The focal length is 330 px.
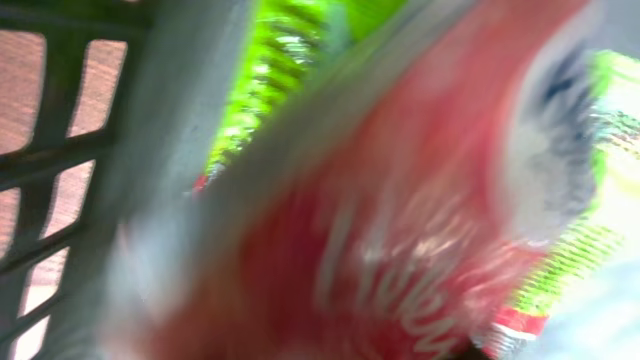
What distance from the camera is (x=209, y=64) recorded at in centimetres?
10.7

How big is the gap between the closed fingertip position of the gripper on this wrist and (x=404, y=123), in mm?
63

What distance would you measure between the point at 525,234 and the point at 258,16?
125 millimetres

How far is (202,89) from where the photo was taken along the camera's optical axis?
0.360 ft

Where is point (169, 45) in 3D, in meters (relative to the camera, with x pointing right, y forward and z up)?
(-0.047, 0.100, 0.042)

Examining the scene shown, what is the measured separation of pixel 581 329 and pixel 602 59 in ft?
0.36

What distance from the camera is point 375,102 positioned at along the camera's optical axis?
0.11 meters

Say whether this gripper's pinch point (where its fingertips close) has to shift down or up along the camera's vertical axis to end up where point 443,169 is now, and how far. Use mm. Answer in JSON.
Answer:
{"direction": "up", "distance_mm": 38}

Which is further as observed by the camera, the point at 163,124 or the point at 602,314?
the point at 602,314

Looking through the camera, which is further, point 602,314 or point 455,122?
point 602,314

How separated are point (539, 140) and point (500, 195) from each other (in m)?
0.02

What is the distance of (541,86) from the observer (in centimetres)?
10.9

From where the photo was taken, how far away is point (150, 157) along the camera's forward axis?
0.12 metres

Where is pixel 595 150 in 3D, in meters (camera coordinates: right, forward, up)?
(0.098, 0.114, 0.011)

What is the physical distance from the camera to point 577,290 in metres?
0.13

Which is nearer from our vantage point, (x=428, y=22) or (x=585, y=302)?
(x=428, y=22)

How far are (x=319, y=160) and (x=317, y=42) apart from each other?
0.04 m

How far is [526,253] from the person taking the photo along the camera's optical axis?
128 millimetres

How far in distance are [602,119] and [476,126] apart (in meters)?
0.04

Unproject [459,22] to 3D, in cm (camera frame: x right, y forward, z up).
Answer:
(4.4, 10.2, 5.0)

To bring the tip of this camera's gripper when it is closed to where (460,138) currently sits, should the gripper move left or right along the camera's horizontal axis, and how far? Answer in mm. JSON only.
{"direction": "right", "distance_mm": 50}

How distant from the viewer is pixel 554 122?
0.372 feet

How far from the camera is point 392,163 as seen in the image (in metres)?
0.11

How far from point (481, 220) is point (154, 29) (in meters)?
0.13

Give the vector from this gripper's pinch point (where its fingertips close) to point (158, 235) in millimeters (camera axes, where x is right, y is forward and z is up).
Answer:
(-63, 32, 12)
